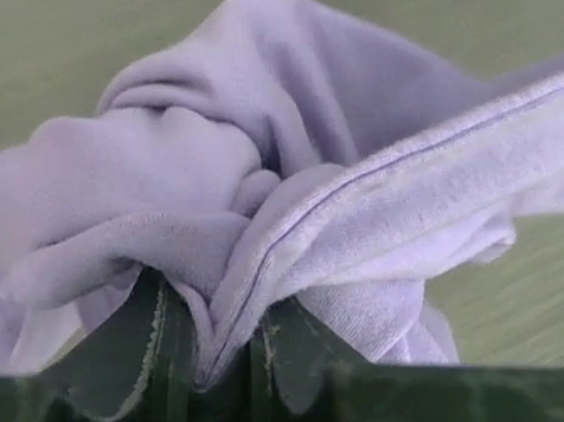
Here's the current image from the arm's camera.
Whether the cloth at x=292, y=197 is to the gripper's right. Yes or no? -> yes
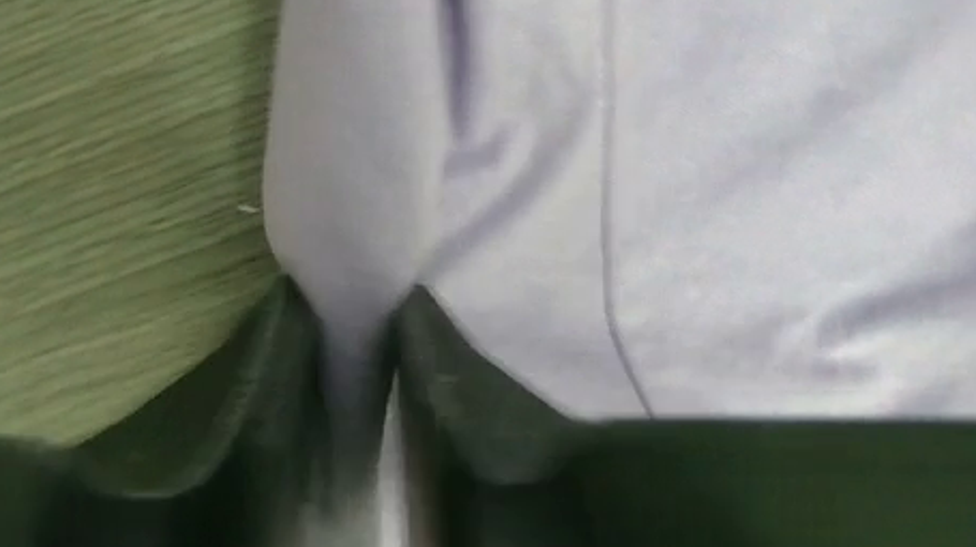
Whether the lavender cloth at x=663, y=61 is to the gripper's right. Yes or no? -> yes
